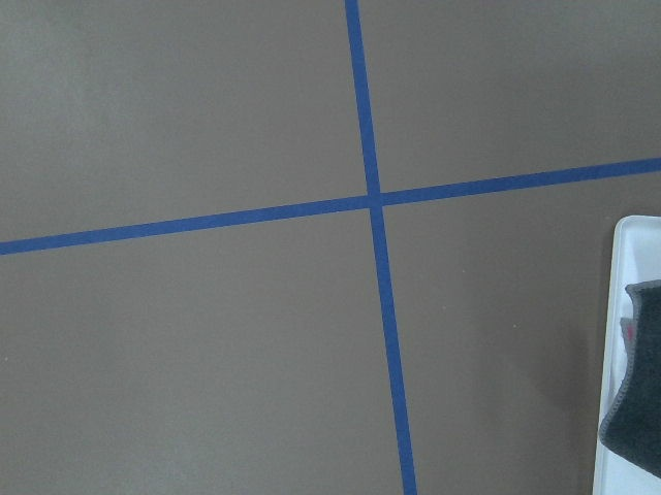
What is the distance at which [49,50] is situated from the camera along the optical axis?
0.388 metres

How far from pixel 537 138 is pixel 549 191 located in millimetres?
40

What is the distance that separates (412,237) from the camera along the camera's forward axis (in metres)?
0.364

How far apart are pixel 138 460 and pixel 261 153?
26.0 centimetres

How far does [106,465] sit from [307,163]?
11.26 inches

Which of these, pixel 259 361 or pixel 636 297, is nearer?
pixel 636 297

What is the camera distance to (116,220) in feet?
1.251

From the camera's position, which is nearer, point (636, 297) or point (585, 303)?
point (636, 297)

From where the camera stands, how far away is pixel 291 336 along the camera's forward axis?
369mm

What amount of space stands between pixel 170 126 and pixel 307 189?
12.0 centimetres

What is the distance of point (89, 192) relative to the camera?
383mm

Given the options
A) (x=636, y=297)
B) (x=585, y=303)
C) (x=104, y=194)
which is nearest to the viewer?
(x=636, y=297)

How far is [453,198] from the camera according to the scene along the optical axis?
362 millimetres

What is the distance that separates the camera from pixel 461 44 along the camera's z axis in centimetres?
36.3

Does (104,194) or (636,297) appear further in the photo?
(104,194)

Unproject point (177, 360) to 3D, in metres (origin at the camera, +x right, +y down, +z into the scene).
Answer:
(-0.120, 0.086, 0.376)

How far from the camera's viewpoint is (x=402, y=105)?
1.201 ft

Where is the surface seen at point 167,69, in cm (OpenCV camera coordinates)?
(-12.9, -14.3, 38.0)

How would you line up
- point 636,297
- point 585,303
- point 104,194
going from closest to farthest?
point 636,297, point 585,303, point 104,194

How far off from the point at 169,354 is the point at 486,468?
256 millimetres

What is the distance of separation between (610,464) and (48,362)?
43.6cm

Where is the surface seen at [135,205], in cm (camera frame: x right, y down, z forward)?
(-15.4, -3.5, 38.0)

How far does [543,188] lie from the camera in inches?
14.07
